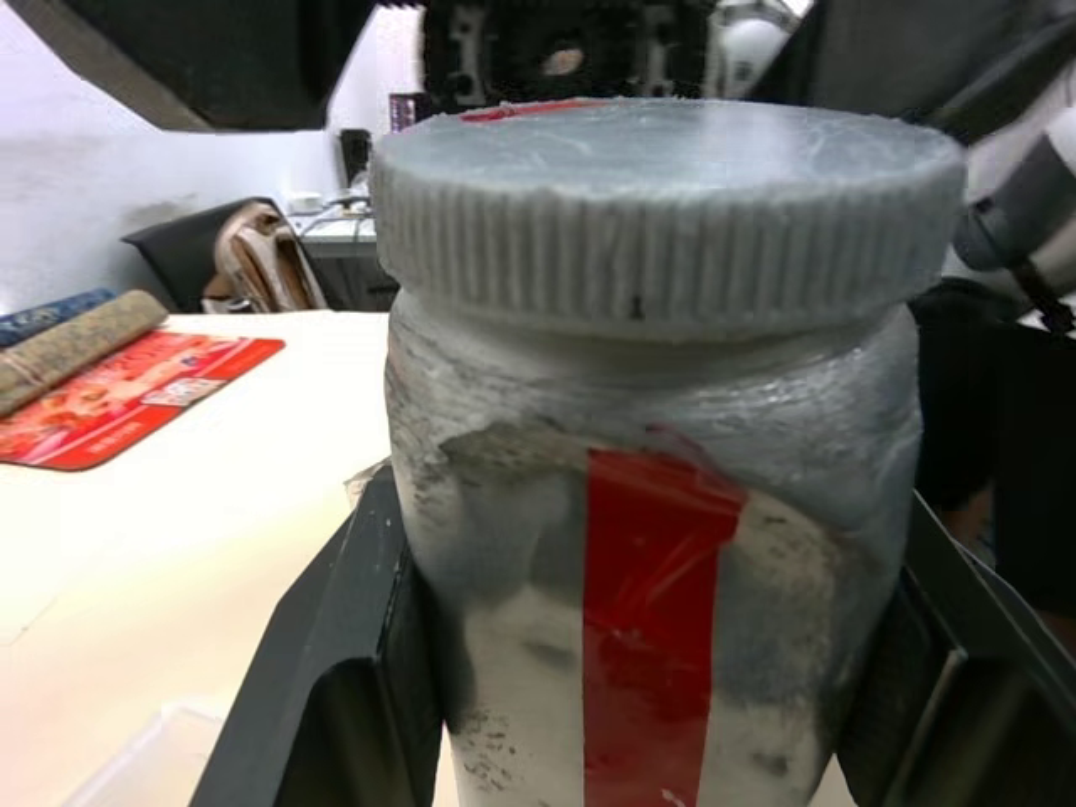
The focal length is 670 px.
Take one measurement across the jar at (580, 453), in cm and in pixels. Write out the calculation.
Actual size ≈ 4.8 cm
Edge pixels: (392, 453), (915, 453)
Apparent size = 915 - 392 = 523 px
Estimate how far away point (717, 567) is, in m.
0.06
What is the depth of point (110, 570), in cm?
36.0
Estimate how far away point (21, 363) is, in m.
0.58
